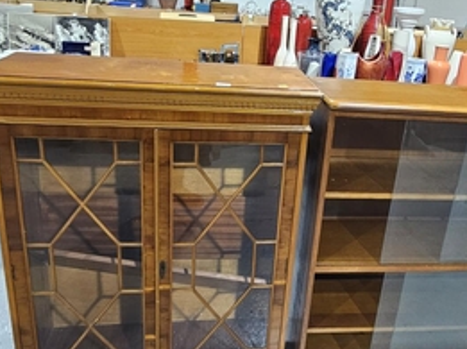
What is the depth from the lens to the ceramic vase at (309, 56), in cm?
205.3
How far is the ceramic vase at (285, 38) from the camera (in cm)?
205.7
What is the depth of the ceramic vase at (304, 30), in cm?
209.2
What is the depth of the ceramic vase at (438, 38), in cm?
200.8
